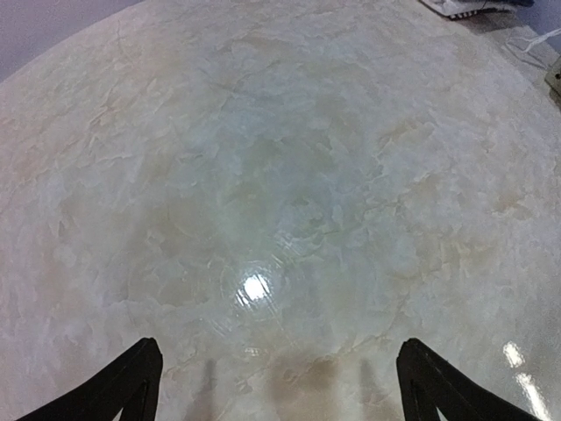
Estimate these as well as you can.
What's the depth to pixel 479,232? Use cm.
around 19.9 centimeters
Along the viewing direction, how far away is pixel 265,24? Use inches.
around 11.7 inches
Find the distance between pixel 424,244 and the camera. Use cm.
around 19.5 centimeters
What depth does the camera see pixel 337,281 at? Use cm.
around 18.5 centimeters
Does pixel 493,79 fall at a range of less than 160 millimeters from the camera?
nope
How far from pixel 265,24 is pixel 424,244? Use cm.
around 28.2 centimeters
